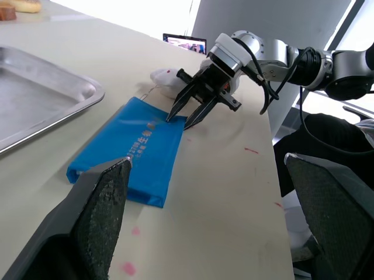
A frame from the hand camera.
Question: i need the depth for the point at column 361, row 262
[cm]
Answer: about 6.2 cm

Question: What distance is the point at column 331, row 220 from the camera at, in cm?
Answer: about 7.1 cm

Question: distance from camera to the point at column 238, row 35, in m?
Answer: about 0.354 m

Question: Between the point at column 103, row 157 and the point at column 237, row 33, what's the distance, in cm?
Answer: about 28.1 cm

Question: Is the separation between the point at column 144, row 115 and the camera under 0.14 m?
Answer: no

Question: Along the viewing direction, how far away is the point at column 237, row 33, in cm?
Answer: about 35.8 cm

